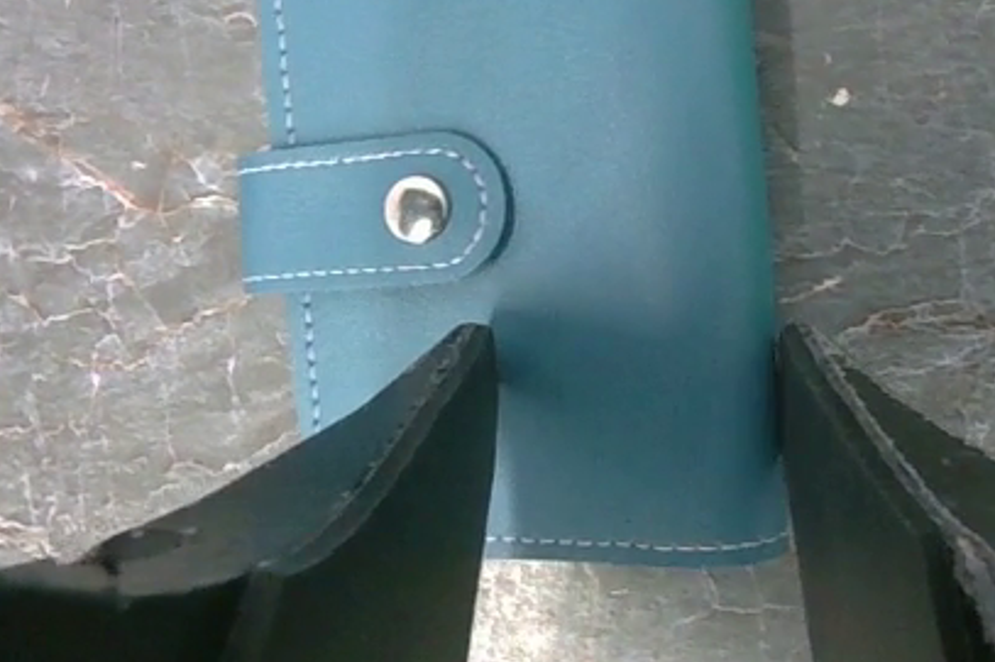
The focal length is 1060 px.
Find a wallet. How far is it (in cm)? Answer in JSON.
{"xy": [504, 181], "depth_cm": 14.6}
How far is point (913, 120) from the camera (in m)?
0.153
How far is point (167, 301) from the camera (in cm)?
18.1
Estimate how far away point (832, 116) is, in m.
0.156
